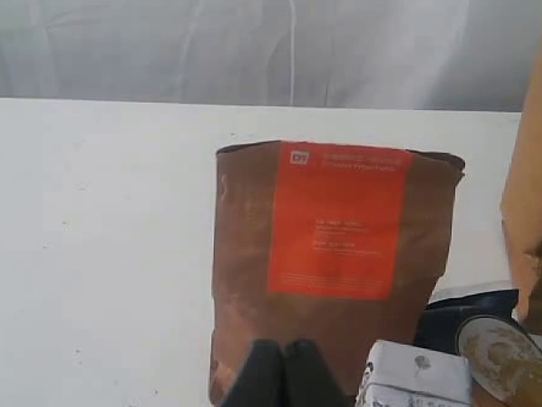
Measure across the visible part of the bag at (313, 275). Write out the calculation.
Actual size ≈ 11.8 cm
Endpoints: (214, 271), (436, 280)
Size in pixels = √((436 - 214)² + (280 - 271)²) = 222 px
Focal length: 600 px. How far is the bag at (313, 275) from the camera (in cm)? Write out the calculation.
Distance = focal length · actual size / size in pixels = 600 · 11.8 / 222 = 31.9 cm
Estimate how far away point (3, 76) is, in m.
0.788
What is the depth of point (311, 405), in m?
0.090
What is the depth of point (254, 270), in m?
0.312
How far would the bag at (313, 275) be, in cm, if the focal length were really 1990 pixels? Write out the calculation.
Distance = focal length · actual size / size in pixels = 1990 · 11.8 / 222 = 105.8 cm
